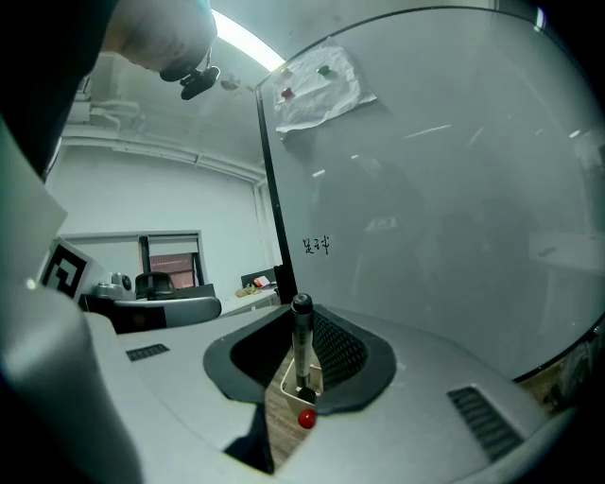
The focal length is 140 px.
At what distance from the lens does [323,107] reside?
20.9 centimetres

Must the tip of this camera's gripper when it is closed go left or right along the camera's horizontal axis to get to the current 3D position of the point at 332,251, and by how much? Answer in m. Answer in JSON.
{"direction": "right", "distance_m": 0.052}

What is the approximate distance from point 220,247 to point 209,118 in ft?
6.810

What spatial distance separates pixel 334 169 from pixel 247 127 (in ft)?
9.299

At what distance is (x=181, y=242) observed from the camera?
167.9 centimetres

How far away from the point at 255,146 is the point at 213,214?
1636 mm

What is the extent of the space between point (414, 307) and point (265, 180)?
2942mm

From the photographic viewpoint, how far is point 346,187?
0.202 metres

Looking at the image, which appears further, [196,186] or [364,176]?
[196,186]

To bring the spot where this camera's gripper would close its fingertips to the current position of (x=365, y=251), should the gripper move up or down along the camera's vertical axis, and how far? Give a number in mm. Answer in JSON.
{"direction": "up", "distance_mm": 34}

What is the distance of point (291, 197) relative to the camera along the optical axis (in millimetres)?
257

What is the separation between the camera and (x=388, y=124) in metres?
0.159

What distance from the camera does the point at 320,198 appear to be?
0.226 m

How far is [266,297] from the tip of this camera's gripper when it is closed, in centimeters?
182.6

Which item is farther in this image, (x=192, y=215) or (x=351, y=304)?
(x=192, y=215)

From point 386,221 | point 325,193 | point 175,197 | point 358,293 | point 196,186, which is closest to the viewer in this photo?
point 386,221

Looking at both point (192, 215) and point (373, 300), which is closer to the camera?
point (373, 300)

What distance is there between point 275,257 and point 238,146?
231.3cm

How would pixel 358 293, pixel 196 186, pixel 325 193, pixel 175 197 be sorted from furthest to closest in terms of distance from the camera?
pixel 196 186 > pixel 175 197 > pixel 325 193 > pixel 358 293

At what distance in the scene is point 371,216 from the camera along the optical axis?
0.186m

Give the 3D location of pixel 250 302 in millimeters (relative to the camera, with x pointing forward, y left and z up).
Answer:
(1544, 627, -760)

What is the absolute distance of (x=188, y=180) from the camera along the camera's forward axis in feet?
5.736

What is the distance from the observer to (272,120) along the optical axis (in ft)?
0.914

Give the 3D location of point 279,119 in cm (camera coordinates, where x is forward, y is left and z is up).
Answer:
(26.7, 5.4, 27.0)

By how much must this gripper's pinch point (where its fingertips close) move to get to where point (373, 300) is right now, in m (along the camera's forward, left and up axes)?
(0.081, -0.110, -0.037)

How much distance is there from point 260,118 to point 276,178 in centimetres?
20.5

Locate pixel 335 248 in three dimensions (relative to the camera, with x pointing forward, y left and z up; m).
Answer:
(0.217, -0.049, -0.015)
